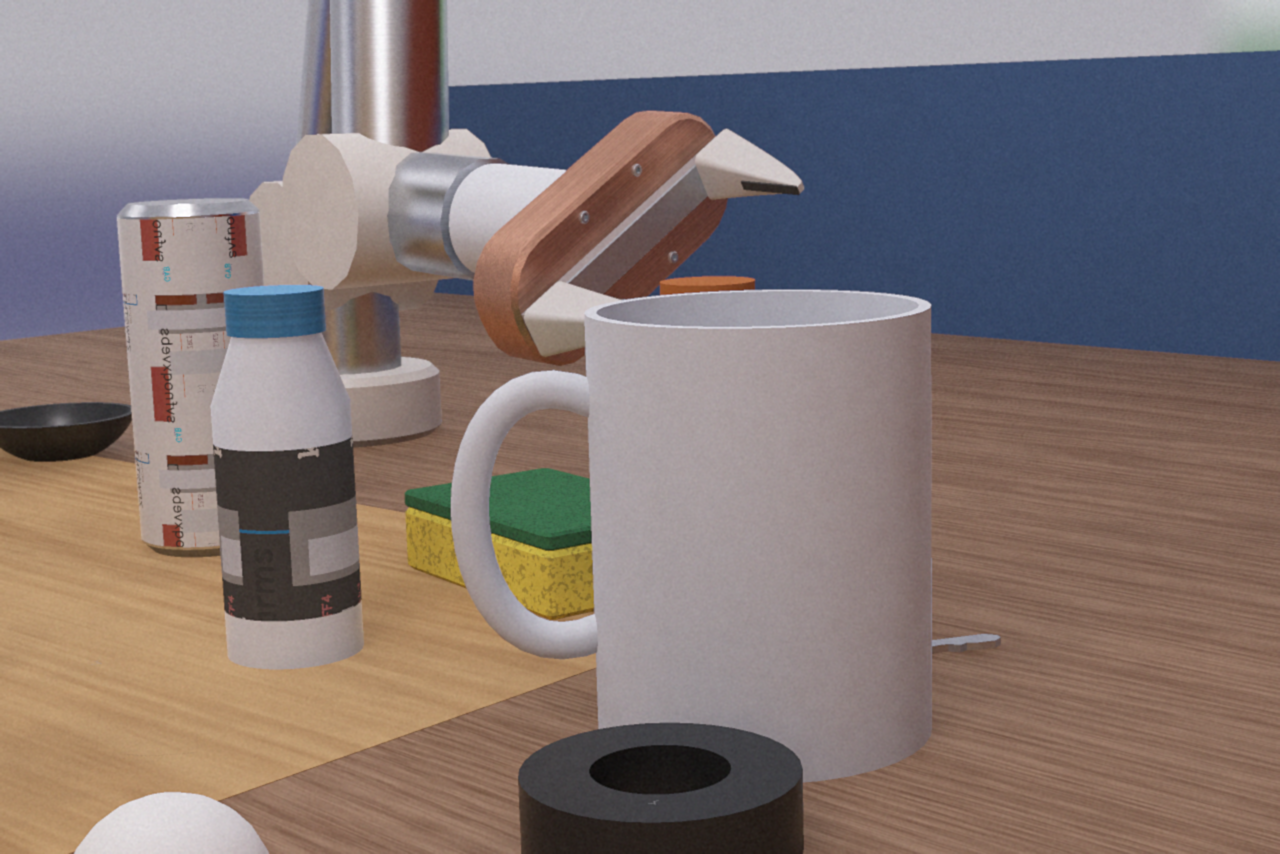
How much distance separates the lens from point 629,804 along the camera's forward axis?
0.401 meters

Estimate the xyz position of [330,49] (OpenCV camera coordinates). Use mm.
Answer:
(-149, -182, 905)

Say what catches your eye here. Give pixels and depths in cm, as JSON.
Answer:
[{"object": "mug", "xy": [742, 518], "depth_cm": 45.2}, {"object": "can", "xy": [181, 354], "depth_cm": 70.0}]

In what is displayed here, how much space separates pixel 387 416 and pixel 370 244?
131 millimetres

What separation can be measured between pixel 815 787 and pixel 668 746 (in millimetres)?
45

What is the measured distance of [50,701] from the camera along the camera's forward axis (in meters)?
0.545

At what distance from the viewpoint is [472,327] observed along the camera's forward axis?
1447 millimetres

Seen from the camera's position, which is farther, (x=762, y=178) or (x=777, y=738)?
(x=762, y=178)

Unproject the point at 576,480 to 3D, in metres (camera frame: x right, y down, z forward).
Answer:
(-0.023, 0.020, 0.694)

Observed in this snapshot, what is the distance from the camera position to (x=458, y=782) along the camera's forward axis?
47.1 centimetres

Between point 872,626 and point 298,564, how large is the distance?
190mm

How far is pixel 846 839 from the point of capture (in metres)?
0.427

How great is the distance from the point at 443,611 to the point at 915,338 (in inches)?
9.00

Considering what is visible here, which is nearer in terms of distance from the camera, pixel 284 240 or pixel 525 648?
pixel 525 648

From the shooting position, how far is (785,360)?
44.6 cm

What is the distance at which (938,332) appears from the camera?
1326 mm

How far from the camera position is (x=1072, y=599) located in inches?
24.55

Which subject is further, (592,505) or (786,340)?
(592,505)
